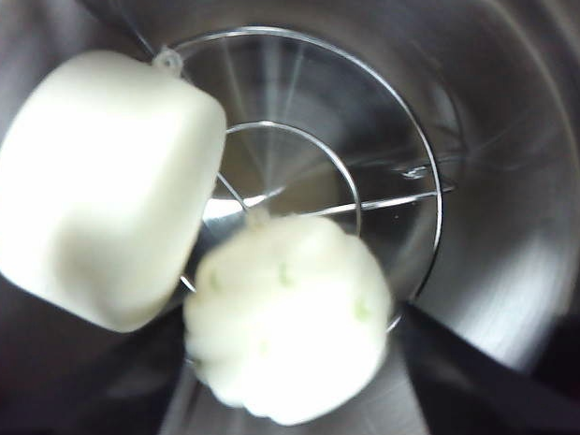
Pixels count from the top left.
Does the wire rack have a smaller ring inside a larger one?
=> Yes, the rack has a smaller ring inside a larger one.
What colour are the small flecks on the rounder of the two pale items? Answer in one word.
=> Green
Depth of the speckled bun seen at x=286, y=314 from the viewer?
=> 10.5 centimeters.
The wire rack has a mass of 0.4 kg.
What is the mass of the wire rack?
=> 0.4 kg
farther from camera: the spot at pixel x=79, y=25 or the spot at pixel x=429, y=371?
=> The spot at pixel x=79, y=25.
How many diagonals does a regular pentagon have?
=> Five diagonals
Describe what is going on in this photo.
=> Two pale, bun-like items sit on a round wire rack inside a shiny metal container. One is smooth and blocky, and the other is rounder with folds and small green flecks. Dark, blurry gripper fingers show at the bottom of the view.
